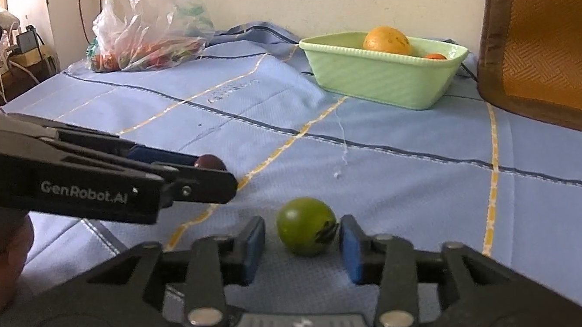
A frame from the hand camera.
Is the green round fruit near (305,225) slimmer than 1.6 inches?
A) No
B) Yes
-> B)
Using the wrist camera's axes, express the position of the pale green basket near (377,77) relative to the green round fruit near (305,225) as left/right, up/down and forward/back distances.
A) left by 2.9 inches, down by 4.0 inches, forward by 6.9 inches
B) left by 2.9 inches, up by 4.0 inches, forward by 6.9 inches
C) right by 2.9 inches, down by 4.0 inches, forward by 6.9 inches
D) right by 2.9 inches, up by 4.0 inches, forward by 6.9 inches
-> D)
